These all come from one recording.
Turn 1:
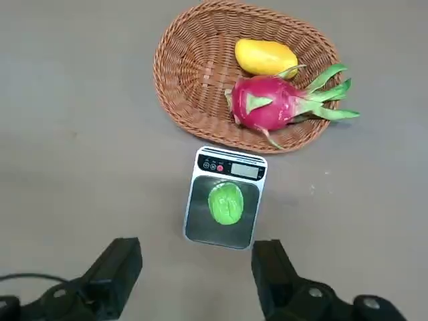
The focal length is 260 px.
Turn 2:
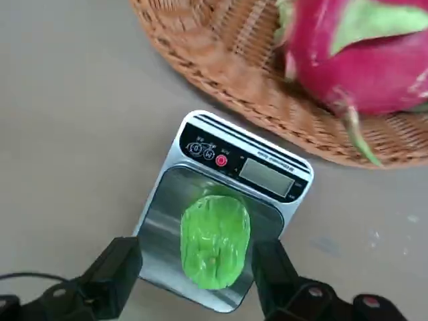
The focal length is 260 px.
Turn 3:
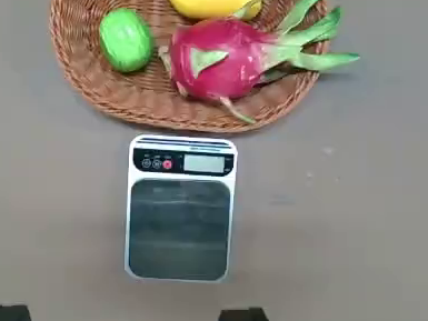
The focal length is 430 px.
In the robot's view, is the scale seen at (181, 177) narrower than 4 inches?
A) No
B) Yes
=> A
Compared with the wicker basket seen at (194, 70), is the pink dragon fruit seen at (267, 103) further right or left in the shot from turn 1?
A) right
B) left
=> A
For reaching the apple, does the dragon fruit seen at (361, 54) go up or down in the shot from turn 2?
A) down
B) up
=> A
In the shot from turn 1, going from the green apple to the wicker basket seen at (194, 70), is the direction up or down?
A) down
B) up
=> B
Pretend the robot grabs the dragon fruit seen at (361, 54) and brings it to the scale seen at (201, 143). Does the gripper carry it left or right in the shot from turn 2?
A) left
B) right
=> A
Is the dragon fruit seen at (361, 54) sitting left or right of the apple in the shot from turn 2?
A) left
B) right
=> B
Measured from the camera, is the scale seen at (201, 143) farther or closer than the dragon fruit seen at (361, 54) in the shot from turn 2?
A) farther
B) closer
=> A
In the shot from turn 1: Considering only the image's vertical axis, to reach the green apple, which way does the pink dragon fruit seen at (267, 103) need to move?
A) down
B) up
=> A
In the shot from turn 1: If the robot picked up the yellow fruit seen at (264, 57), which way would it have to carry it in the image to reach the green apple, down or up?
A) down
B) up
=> A
